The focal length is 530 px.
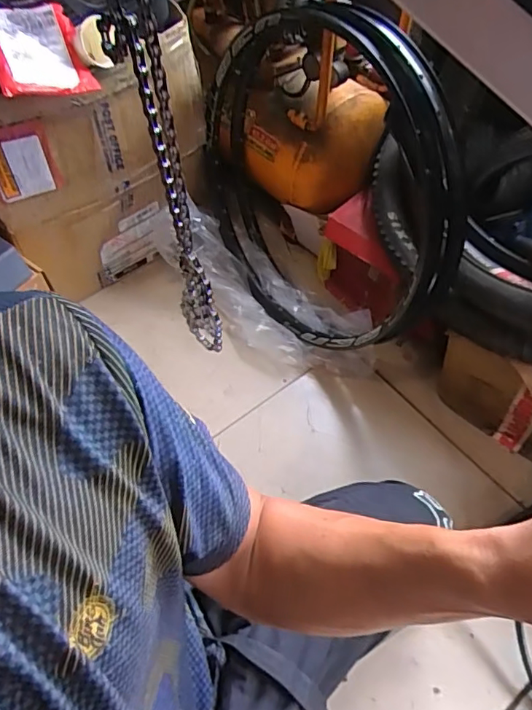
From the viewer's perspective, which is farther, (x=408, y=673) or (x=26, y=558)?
(x=408, y=673)

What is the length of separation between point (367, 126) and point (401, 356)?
465 millimetres

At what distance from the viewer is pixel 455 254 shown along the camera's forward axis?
0.835m

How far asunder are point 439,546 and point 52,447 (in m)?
0.204

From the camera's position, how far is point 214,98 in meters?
1.012

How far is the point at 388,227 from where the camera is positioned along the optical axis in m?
0.966

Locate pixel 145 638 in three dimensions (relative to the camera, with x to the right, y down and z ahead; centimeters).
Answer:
(-6.9, 16.1, 30.6)

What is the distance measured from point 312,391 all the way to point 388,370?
0.169m

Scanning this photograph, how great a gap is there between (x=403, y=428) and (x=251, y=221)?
22.31 inches

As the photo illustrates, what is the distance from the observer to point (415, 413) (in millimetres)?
1057

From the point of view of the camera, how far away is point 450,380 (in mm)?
990

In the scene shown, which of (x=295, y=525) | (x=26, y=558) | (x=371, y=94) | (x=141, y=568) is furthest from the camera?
(x=371, y=94)

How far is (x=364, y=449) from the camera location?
1.126 metres

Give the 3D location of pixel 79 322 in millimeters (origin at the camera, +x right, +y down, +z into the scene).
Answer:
(-101, -18, 281)

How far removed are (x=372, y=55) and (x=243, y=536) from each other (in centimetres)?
68.0

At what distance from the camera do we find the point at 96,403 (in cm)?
27.4

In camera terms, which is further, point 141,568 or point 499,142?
point 499,142

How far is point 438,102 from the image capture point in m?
0.748

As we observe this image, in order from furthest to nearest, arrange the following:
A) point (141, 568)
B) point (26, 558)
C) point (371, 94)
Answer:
point (371, 94), point (141, 568), point (26, 558)

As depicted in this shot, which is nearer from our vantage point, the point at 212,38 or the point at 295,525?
the point at 295,525

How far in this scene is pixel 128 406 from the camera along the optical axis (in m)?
0.282

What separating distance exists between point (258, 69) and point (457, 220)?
543 mm

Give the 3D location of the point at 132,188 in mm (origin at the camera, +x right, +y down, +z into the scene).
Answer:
(-261, -325, 1005)
